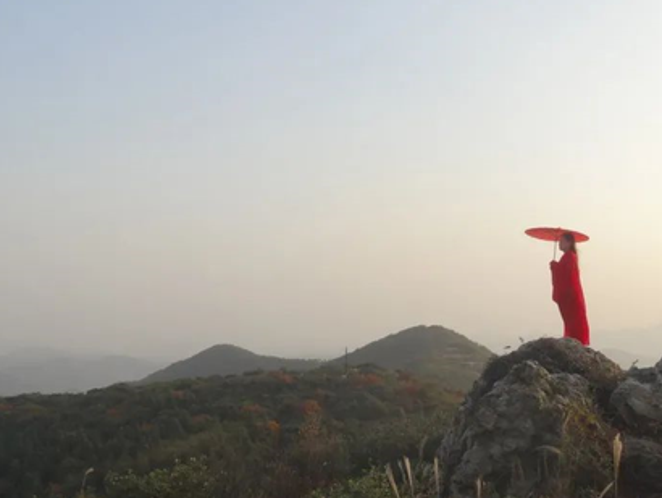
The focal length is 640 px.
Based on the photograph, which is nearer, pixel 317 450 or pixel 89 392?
pixel 317 450

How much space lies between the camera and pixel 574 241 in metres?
9.96

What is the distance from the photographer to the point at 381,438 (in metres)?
11.2

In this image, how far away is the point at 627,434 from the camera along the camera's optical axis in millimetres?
6103

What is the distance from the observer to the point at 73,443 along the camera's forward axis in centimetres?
1931

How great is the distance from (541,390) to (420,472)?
1.77 meters

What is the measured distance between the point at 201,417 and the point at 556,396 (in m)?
15.6

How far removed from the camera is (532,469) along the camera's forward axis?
591cm

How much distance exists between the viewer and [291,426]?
19.8 m

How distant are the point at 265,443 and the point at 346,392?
10056 mm

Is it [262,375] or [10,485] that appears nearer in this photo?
[10,485]

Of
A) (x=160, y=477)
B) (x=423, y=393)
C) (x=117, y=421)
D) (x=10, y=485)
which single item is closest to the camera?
(x=160, y=477)

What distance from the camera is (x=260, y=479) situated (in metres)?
7.64

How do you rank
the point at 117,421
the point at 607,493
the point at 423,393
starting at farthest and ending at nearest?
the point at 423,393
the point at 117,421
the point at 607,493

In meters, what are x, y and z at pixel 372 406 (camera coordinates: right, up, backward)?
(1.50, -5.75, -22.84)

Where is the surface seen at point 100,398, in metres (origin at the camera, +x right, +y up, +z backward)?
(-9.08, -6.00, -25.96)

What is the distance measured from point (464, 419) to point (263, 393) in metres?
18.9

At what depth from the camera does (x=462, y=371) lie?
4614 cm

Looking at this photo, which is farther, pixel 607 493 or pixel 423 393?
pixel 423 393

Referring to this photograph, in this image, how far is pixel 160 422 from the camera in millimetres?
20200

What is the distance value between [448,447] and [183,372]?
65.1 meters

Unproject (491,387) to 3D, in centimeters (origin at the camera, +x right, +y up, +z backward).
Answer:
(195, -168, -752)

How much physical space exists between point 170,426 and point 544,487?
1638 centimetres
